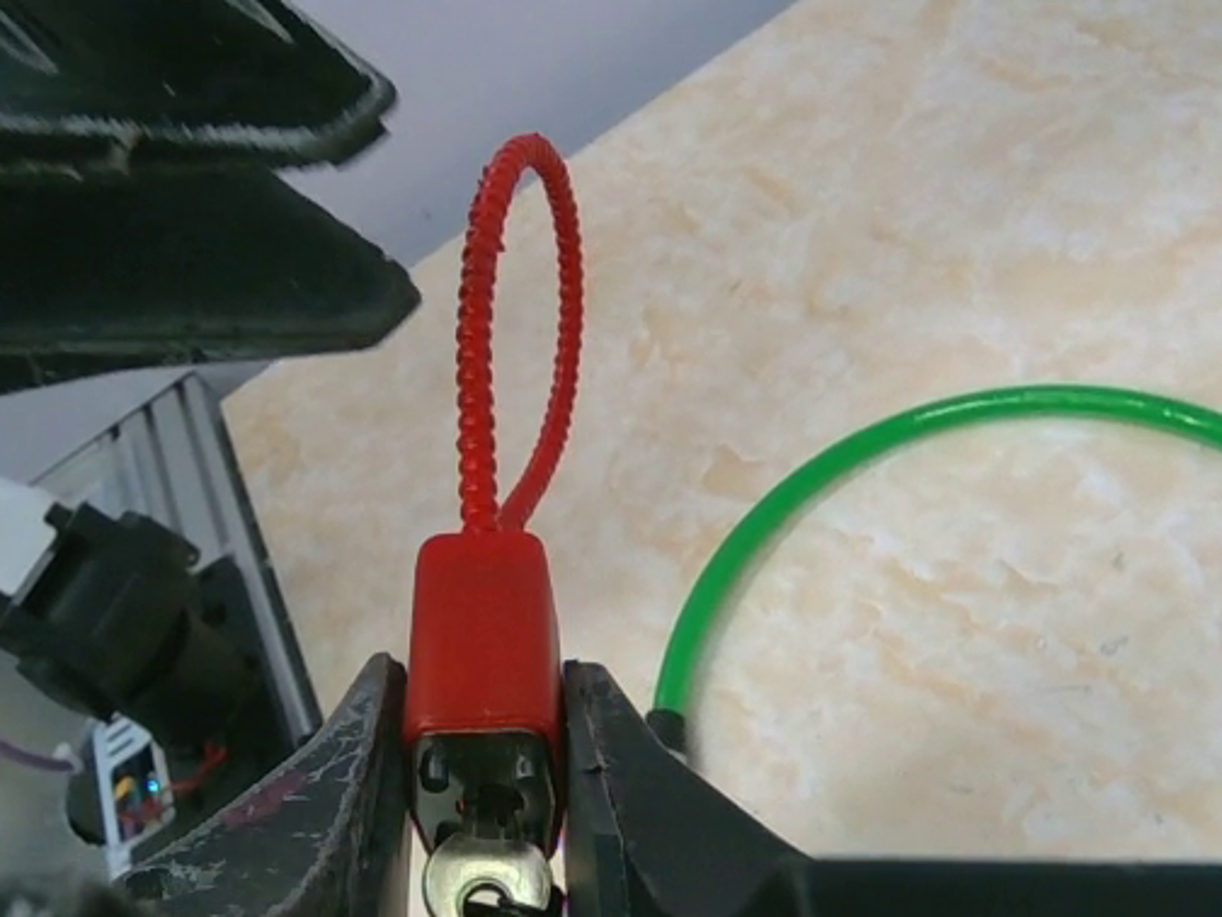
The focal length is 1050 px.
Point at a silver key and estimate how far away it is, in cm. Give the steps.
Location: (476, 867)
Edge pixels: (422, 880), (545, 903)
Size in pixels = sqrt((545 - 422)**2 + (903 - 880)**2) = 125 px
Real size ~ 1.4 cm
Depth = focal length * real size / size in pixels = 1050 * 1.4 / 125 = 11.8 cm
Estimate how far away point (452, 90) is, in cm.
72.1
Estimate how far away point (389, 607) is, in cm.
57.1
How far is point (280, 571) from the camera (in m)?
0.625
